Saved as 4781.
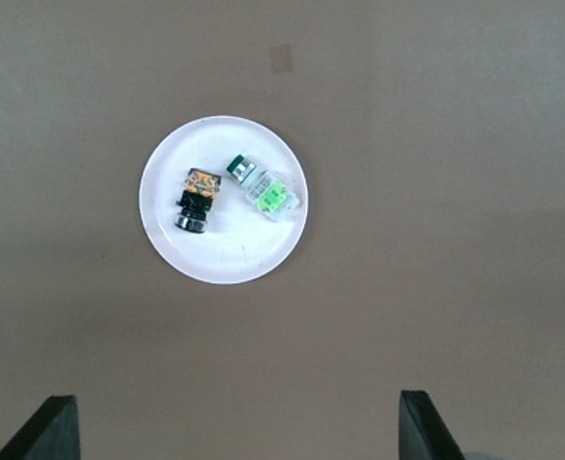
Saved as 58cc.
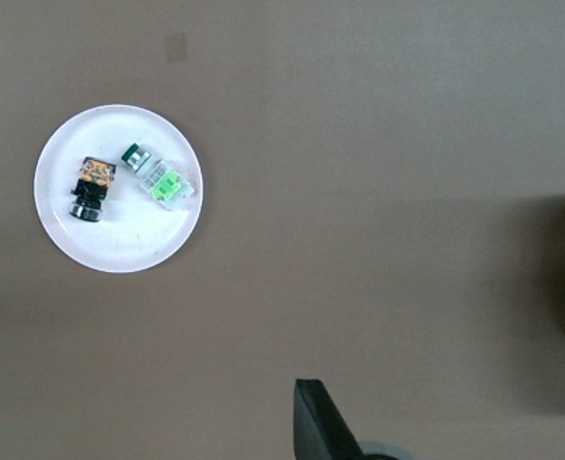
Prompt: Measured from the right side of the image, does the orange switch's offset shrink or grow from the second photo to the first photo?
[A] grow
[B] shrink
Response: [B] shrink

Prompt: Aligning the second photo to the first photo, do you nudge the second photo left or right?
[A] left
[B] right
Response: [B] right

